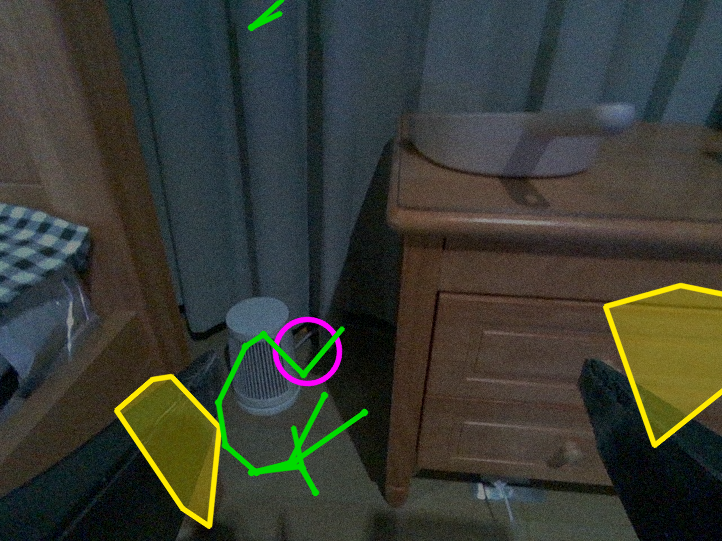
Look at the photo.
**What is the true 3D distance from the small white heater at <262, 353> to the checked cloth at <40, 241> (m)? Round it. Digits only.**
0.44

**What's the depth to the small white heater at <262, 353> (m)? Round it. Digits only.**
0.77

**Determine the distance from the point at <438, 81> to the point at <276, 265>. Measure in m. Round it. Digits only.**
0.42

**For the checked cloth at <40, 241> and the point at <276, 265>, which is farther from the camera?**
point at <276, 265>

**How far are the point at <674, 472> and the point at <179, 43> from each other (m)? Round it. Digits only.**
0.81

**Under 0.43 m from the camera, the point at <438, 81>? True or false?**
False.

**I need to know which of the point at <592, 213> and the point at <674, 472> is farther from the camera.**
point at <592, 213>

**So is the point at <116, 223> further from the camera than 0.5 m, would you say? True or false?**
False.

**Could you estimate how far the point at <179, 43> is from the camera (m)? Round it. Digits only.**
0.69

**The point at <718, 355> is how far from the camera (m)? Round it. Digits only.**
0.46

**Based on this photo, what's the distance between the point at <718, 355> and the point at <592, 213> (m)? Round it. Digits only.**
0.22

